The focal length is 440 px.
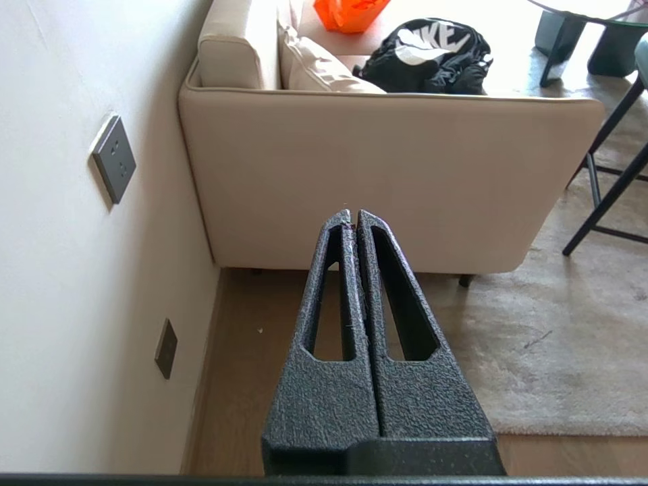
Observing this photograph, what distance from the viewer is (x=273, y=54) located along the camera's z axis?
1008mm

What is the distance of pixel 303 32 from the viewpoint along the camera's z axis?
156.8 cm

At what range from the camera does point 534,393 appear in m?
1.15

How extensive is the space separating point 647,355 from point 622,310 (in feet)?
0.49

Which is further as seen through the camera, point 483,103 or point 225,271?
point 225,271

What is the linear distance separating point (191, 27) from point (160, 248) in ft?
1.55

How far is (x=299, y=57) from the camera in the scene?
104.4cm

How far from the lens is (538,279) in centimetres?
140.2

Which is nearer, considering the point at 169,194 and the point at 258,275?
the point at 169,194

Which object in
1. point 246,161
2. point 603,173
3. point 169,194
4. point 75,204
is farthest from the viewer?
point 603,173

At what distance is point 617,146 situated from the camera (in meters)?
1.90

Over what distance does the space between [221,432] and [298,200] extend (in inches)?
23.24

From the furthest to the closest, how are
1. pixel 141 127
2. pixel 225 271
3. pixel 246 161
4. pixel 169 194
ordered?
pixel 225 271, pixel 246 161, pixel 169 194, pixel 141 127

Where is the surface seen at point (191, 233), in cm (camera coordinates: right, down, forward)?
(-29.3, -2.1, 96.6)

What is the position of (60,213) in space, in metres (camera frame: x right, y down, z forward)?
(-0.270, -0.030, 0.444)

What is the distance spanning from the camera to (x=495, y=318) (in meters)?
1.30

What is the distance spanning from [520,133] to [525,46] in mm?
2084

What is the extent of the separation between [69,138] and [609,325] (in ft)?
4.70

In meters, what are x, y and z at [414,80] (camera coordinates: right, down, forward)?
(0.244, -0.441, 1.210)

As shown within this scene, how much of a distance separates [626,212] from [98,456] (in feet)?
5.92

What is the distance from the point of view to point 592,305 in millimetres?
1343

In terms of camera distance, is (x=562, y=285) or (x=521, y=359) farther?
(x=562, y=285)

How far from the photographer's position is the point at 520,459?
1.05m
